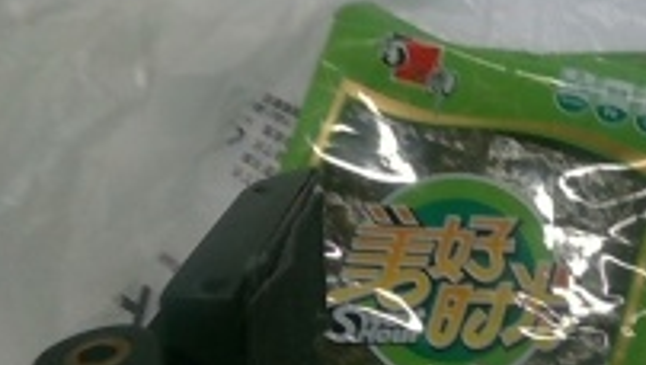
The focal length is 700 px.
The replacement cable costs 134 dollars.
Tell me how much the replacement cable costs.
The replacement cable costs 134 dollars.

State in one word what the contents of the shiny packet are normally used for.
Eating

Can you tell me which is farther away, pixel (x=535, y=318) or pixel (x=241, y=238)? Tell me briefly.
Pixel (x=535, y=318) is further away.

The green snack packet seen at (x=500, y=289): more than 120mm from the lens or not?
yes

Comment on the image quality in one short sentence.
The image is blurry and grainy, with bright glare on the glossy plastic.

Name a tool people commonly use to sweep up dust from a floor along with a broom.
A dustpan

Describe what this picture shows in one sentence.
A shiny green package with Chinese lettering lies on a pale, translucent plastic surface, with a dark gripper part in front of it.

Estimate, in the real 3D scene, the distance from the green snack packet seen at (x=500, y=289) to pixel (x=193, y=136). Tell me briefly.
~101mm

